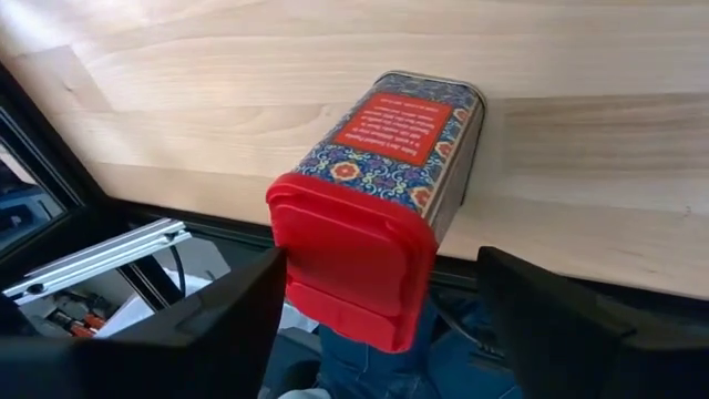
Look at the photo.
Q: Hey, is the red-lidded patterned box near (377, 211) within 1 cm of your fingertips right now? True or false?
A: False
